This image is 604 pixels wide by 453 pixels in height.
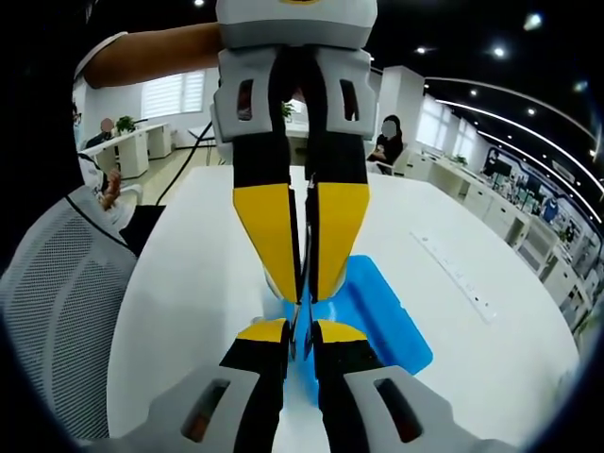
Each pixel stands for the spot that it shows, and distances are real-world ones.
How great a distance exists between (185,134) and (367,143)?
15.664ft

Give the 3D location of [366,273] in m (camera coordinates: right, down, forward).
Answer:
(0.082, 0.056, 0.250)

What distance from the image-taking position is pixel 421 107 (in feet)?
11.77

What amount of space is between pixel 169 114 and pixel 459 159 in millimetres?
7128

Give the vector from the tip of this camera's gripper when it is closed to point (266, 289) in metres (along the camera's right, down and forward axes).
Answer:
(-0.054, 0.016, 0.130)

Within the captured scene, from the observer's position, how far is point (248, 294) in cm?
24.3

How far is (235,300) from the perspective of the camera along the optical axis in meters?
0.23

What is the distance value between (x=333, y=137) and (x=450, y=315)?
1.085 feet

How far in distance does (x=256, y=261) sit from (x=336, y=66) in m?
0.27

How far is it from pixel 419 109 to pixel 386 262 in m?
4.76

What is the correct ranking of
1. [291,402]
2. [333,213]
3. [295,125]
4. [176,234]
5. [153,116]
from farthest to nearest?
[153,116]
[295,125]
[176,234]
[291,402]
[333,213]

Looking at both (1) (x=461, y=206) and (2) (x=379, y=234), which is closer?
(2) (x=379, y=234)

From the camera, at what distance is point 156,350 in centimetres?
14.5

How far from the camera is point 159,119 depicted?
3.03 m

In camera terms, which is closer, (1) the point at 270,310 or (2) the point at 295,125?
(1) the point at 270,310

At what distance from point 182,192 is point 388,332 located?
21.27 inches

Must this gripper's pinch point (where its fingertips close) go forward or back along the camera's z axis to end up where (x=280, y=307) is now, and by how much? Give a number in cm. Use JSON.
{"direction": "forward", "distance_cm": 10.9}

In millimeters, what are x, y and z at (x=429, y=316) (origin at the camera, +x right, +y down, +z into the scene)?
(191, 131, 240)

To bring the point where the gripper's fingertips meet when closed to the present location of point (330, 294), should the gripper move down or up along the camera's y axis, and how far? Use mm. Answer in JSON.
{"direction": "up", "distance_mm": 36}

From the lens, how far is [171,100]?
2910mm

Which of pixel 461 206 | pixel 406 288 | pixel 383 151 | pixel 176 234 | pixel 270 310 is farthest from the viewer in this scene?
pixel 383 151

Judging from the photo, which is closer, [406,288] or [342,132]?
[342,132]

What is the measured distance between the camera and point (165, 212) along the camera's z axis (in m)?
0.36

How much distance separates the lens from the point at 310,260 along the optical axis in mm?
78

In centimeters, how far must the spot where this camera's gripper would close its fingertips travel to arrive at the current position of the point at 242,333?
5.5

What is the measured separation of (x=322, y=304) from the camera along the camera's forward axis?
0.24 metres

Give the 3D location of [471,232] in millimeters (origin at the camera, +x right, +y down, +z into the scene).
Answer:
(589, 6, 522)
